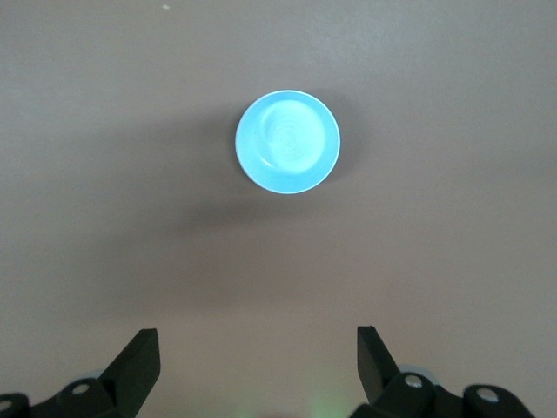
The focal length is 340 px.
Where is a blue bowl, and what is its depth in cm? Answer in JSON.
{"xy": [287, 134], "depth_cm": 42.3}
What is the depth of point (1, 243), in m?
0.50
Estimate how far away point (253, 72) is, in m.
0.40
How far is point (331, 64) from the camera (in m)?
0.39
